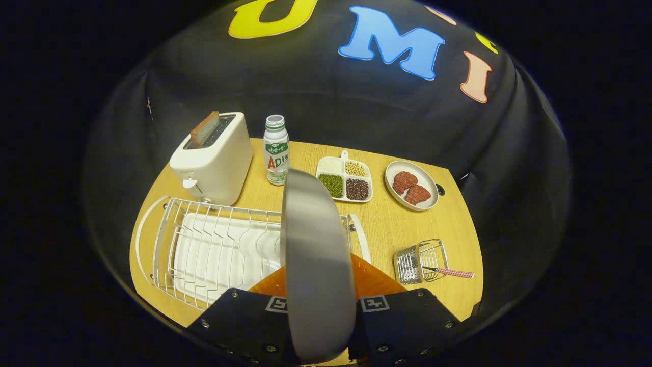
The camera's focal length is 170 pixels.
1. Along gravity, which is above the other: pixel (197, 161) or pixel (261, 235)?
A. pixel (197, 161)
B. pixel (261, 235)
A
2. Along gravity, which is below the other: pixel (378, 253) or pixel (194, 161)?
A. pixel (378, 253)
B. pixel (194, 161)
A
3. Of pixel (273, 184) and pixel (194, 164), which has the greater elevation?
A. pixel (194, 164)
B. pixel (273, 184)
A
